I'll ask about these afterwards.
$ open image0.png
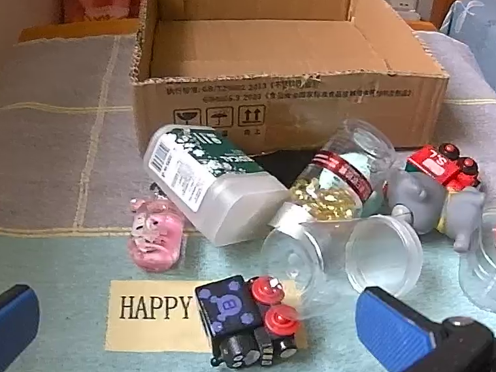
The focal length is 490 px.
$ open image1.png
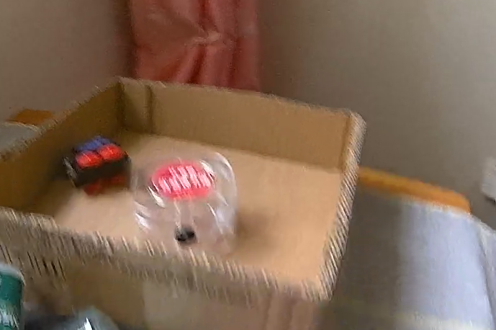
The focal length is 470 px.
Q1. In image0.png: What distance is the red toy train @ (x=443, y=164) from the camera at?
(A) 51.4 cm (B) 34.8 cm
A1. B

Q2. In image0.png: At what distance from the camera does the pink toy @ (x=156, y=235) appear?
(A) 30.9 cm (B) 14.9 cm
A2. A

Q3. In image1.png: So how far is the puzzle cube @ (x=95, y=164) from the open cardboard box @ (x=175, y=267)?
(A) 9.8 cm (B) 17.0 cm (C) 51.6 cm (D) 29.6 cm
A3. B

